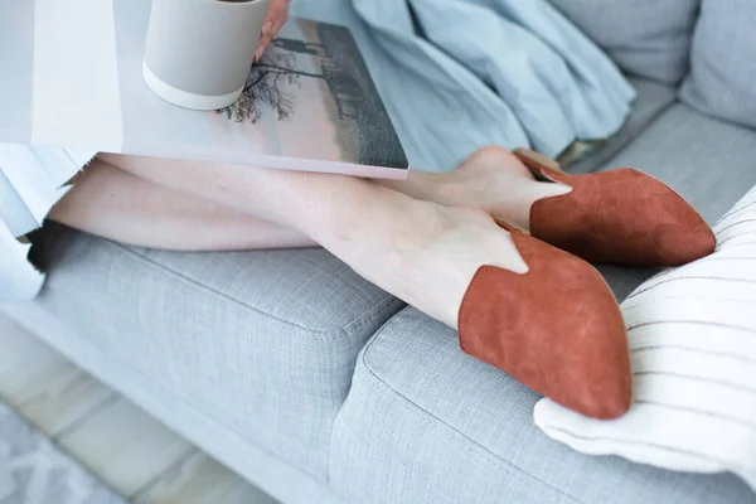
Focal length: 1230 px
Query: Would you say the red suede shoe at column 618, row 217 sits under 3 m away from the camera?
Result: yep
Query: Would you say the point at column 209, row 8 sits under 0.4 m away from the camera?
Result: nope
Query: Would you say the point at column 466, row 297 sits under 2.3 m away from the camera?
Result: yep
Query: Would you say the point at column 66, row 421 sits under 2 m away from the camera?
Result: yep
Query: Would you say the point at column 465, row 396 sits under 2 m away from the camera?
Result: yep
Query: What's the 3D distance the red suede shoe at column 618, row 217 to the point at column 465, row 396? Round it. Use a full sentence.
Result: Taking depth into account, the red suede shoe at column 618, row 217 and the point at column 465, row 396 are 22 cm apart.
